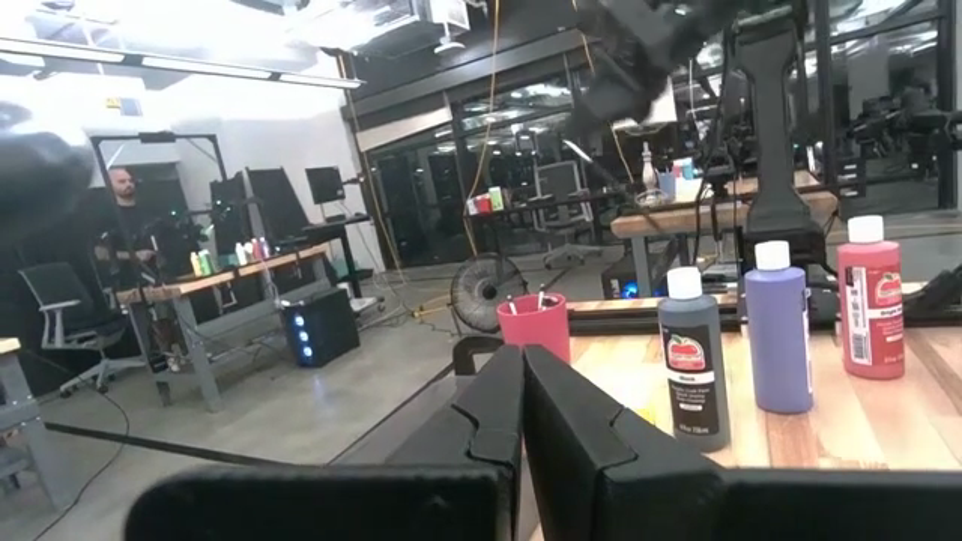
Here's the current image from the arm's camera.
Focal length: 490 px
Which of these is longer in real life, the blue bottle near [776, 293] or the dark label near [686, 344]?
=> the blue bottle
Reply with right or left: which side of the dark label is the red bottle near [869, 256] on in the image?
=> right
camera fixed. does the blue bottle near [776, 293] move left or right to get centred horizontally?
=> left
